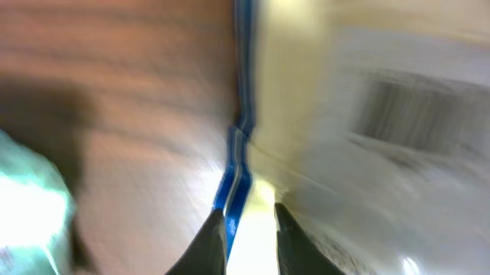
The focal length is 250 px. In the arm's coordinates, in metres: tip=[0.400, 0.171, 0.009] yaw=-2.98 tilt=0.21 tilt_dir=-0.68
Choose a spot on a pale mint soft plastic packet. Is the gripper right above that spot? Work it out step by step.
Pale mint soft plastic packet: at (36, 202)
Where the gripper would land: (247, 208)
Gap right in the image: about -0.085 m
Gap up in the image: about 0.006 m
Image right, in the arm's axes = (cos(yaw), sin(yaw)) = (cos(-2.98), sin(-2.98)) = (-0.987, -0.161)
Image up, in the arm's axes = (-sin(yaw), cos(yaw)) = (0.161, -0.987)
Move = gap right * image right + gap up * image up = -0.085 * (-0.987, -0.161) + 0.006 * (0.161, -0.987) = (0.085, 0.008) m
Target = tip + move = (0.400, 0.171) + (0.085, 0.008) = (0.485, 0.179) m
Distance to move = sqrt(0.085^2 + 0.008^2) = 0.085 m
Lined up (within 0.02 m)? 0.085 >= 0.02, so no
